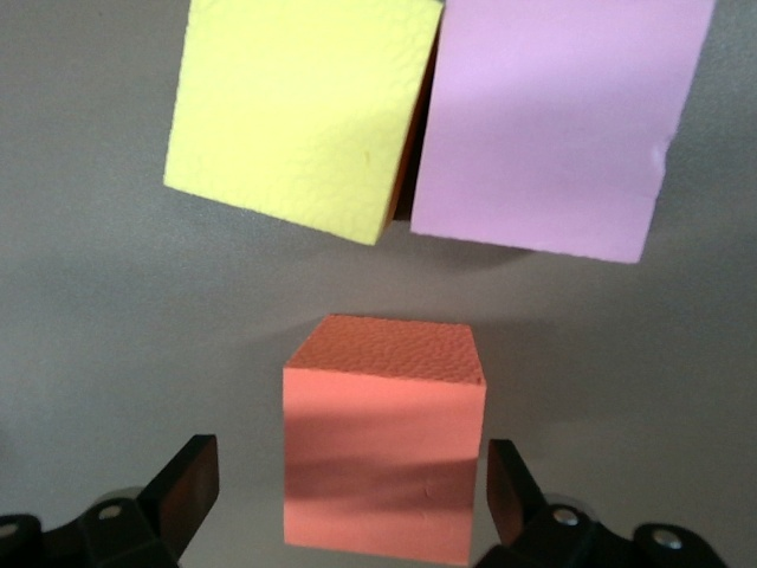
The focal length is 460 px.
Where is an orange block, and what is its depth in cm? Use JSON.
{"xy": [385, 393], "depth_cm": 13.2}
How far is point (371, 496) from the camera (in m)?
0.140
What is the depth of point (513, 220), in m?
0.118
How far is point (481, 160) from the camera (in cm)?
11.6
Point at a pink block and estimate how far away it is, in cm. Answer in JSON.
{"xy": [558, 95], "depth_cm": 11.0}
